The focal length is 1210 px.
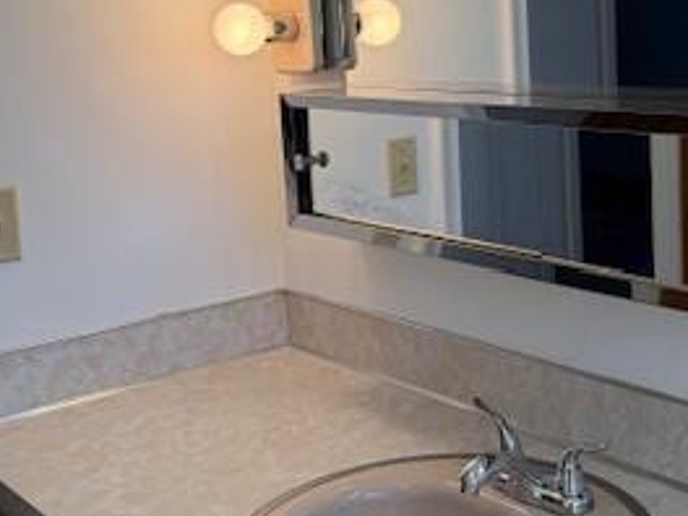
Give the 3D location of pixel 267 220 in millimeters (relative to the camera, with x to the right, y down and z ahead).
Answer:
(-128, -66, 2096)

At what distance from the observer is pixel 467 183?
1.60 m

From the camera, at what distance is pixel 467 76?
1.64 m

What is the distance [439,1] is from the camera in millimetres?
1677

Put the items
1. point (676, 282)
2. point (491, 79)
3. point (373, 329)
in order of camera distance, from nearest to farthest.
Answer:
point (676, 282), point (491, 79), point (373, 329)

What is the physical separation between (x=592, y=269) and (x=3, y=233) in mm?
903

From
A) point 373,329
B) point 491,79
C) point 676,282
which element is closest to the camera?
point 676,282

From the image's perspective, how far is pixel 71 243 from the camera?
1.91 metres

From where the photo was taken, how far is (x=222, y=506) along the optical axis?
1503 millimetres

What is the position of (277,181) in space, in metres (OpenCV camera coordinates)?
(-0.11, -0.13, 2.09)

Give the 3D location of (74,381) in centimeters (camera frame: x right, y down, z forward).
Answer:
(-41, 19, 193)

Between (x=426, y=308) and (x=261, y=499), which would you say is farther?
(x=426, y=308)

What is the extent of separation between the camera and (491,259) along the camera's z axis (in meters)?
1.55

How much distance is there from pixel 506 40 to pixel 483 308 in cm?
38

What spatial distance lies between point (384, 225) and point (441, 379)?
24 cm

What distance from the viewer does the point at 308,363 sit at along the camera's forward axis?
2036mm

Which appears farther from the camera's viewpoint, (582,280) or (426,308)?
(426,308)

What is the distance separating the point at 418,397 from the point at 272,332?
406mm

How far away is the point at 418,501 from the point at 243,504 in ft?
0.69

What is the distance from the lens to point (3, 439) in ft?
5.96

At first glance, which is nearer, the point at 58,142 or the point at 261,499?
the point at 261,499

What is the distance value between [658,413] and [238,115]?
3.02ft

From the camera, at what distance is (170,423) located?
1806 mm
